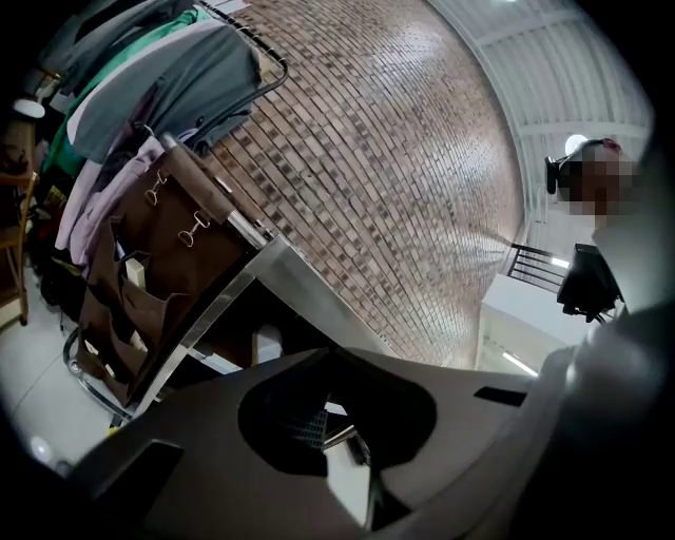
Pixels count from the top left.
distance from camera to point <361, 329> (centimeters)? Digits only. 35.4
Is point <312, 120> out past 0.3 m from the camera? yes
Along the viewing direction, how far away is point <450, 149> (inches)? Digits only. 36.3
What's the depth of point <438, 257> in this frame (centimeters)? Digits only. 115.0
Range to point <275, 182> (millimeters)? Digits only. 634
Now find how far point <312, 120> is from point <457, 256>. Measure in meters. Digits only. 1.533
